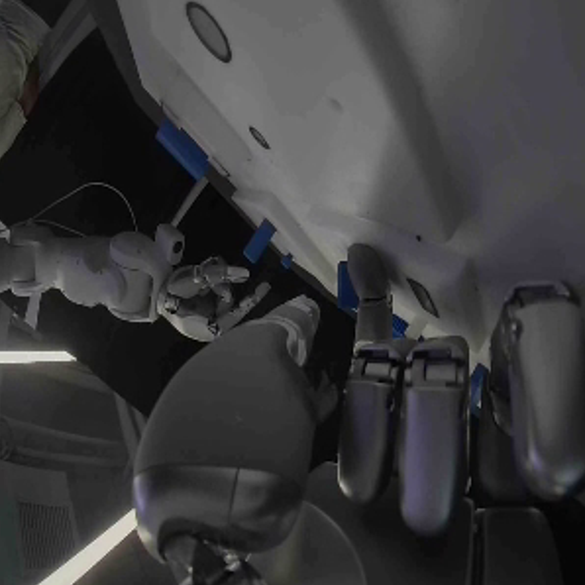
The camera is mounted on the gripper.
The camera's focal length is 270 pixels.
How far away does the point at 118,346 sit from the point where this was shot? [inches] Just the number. 46.2
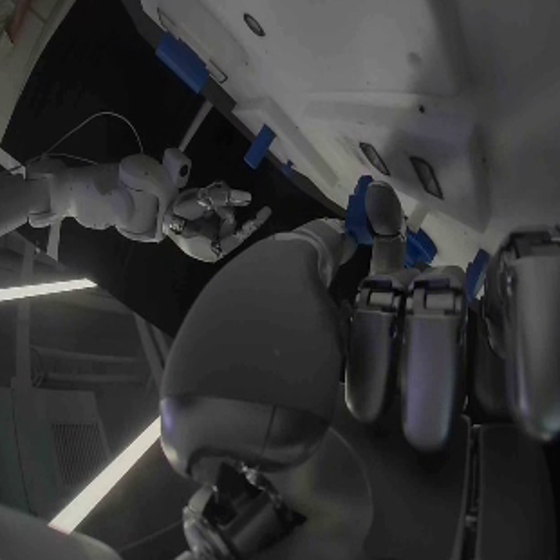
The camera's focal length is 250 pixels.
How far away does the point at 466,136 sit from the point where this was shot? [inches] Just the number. 2.1
